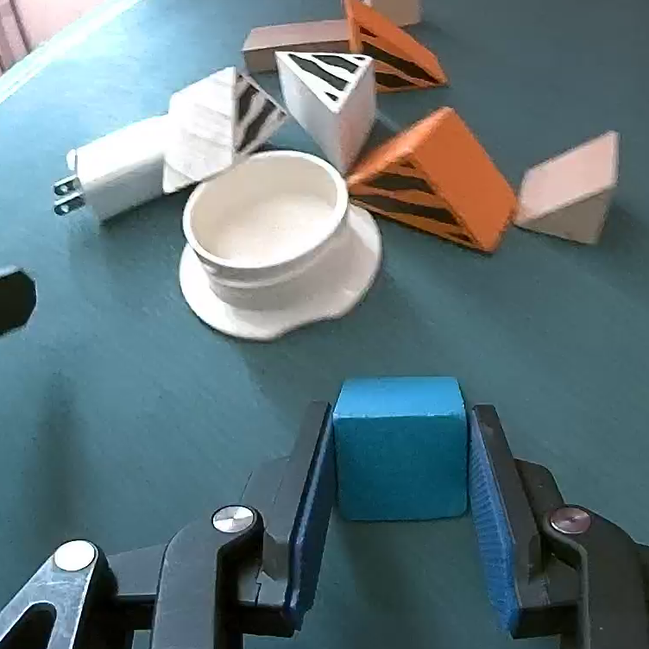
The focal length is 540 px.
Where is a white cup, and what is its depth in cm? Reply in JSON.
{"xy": [259, 222], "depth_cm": 16.0}
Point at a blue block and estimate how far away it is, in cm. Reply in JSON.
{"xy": [398, 428], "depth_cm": 11.4}
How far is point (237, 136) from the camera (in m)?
0.165
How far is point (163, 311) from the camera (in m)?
0.157
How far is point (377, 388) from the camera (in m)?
0.125
